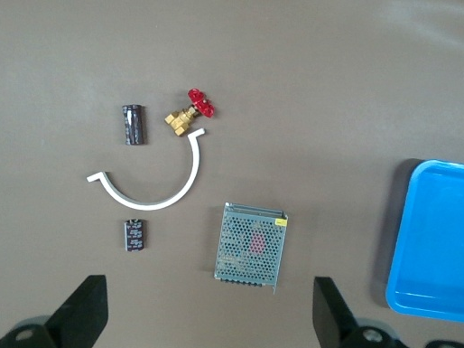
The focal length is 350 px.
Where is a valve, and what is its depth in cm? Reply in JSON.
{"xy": [180, 120], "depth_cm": 54.3}
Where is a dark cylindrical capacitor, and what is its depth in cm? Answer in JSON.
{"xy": [132, 111], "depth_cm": 53.7}
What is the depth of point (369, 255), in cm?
60.4
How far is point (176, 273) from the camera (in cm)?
59.1
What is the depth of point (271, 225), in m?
0.550
